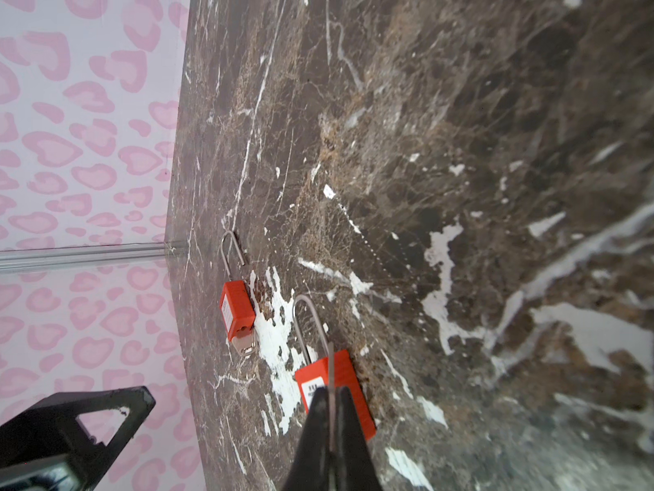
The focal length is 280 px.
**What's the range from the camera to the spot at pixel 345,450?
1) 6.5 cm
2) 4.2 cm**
1) 6.5 cm

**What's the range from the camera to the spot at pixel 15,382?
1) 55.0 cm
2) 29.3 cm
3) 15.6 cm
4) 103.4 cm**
1) 55.0 cm

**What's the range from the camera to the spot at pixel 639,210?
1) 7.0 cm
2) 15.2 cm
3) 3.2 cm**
1) 7.0 cm

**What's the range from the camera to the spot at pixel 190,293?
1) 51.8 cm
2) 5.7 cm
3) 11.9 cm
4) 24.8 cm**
1) 51.8 cm

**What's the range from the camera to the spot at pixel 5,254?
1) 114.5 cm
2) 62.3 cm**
2) 62.3 cm

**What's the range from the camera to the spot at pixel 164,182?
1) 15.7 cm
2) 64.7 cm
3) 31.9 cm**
2) 64.7 cm

